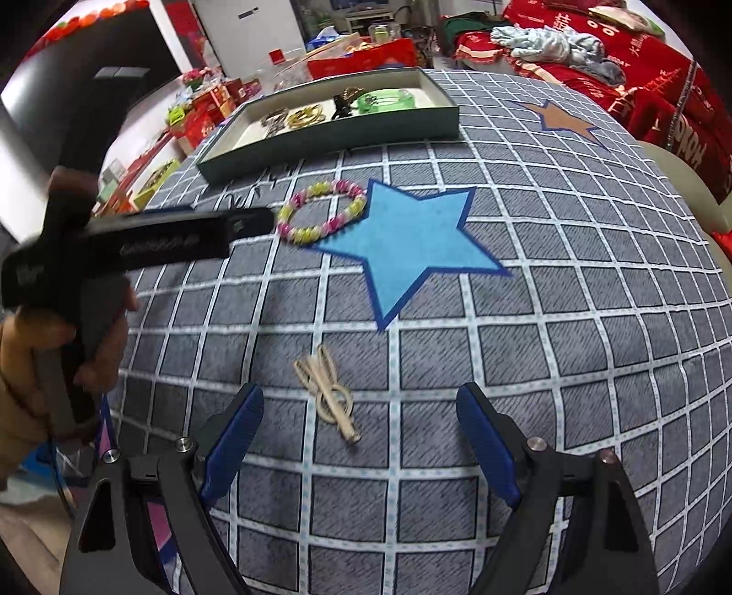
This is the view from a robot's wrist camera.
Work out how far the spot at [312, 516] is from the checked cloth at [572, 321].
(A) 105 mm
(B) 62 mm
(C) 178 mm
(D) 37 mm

(C) 178 mm

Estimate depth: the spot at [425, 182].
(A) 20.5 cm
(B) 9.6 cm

(A) 20.5 cm

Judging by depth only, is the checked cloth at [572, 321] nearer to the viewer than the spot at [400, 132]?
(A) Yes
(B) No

(A) Yes

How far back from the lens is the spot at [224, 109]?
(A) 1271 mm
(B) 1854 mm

(B) 1854 mm

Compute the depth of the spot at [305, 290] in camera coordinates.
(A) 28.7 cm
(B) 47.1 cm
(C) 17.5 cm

(C) 17.5 cm

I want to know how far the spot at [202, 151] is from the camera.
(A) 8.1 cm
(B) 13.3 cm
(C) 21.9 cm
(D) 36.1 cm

(D) 36.1 cm

